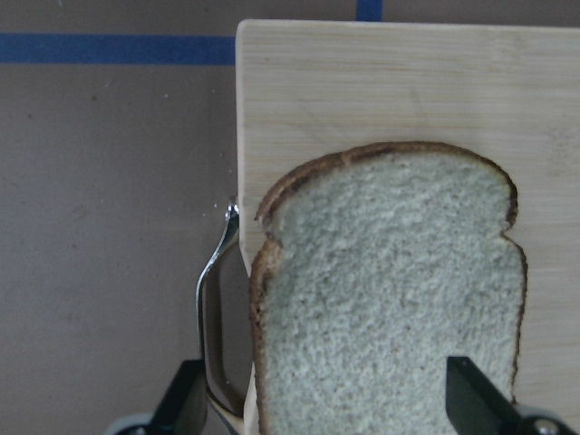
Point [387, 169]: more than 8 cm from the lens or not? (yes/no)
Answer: yes
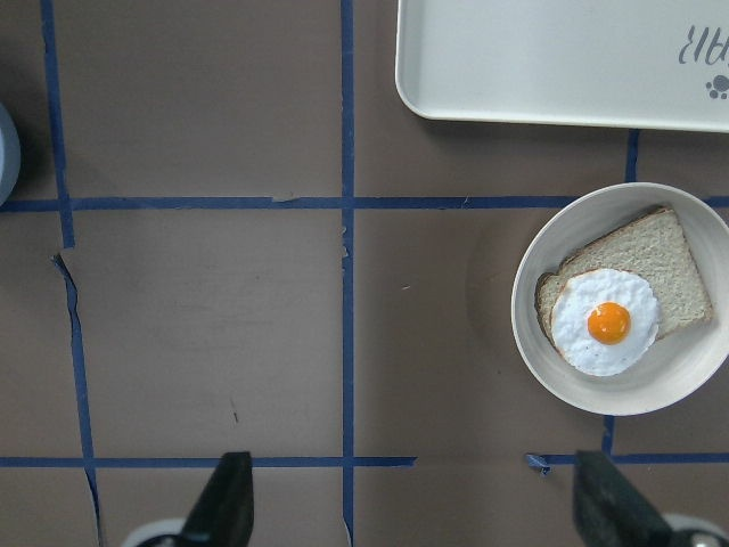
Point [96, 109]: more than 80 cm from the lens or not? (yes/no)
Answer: no
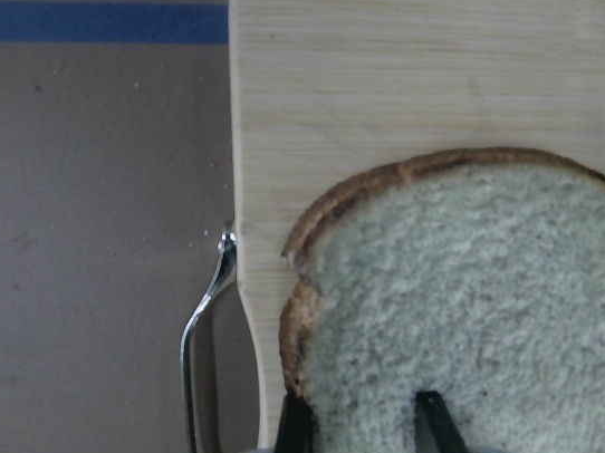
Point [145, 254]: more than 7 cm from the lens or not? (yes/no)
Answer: yes
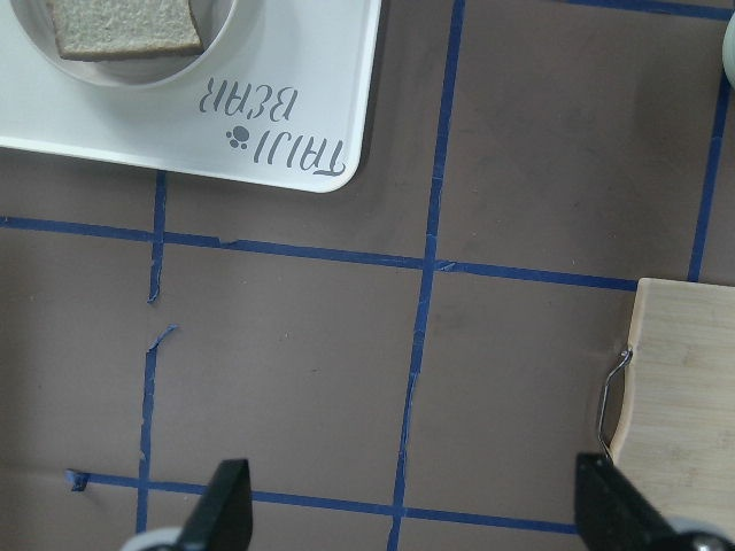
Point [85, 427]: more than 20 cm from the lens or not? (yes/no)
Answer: yes
